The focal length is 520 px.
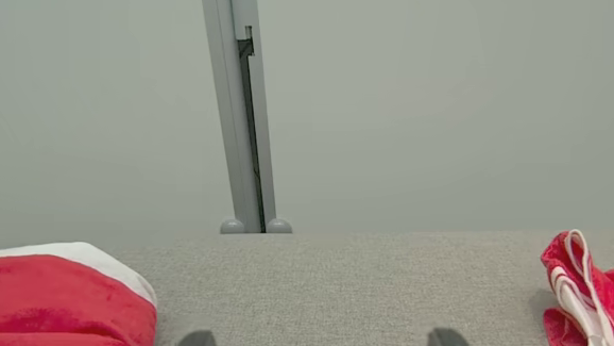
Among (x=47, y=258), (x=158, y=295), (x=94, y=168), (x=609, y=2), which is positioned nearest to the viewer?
(x=47, y=258)

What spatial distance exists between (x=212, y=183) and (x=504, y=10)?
0.453 m

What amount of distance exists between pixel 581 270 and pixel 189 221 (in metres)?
0.640

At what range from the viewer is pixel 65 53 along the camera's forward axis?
0.764m

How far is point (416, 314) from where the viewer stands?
1.019ft

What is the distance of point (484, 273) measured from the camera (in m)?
0.361

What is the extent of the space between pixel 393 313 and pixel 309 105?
18.99 inches

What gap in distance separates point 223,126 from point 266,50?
0.392ft

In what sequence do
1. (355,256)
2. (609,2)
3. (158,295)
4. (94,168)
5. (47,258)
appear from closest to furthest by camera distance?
(47,258) → (158,295) → (355,256) → (609,2) → (94,168)

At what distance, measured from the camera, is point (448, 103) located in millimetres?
741

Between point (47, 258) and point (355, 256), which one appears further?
point (355, 256)

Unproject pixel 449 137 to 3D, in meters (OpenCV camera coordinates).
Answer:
(0.197, -0.046, 0.754)

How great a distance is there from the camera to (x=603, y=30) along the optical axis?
695 millimetres

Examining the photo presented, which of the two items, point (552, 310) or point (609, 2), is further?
point (609, 2)

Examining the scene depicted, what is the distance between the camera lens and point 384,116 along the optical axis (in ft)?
2.471

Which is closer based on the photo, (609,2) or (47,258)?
(47,258)

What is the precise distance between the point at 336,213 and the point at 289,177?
0.089 metres

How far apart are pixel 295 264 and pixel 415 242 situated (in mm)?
104

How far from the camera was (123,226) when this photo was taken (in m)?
0.844

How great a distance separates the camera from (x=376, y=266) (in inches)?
14.93

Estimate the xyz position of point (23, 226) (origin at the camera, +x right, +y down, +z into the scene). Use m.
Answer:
(-0.463, 0.086, 0.858)

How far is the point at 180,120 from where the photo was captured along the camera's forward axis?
78.2 cm

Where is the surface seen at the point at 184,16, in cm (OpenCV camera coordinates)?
(-15.9, -19.5, 73.9)
